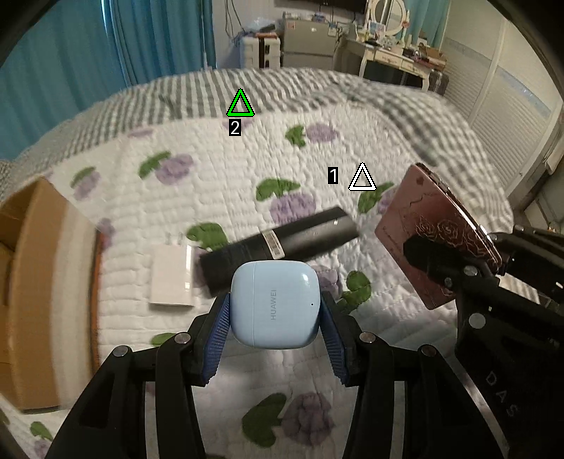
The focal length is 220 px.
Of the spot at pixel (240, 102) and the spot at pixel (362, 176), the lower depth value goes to the spot at pixel (362, 176).
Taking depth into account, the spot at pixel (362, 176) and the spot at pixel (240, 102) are 9.2 inches apart.
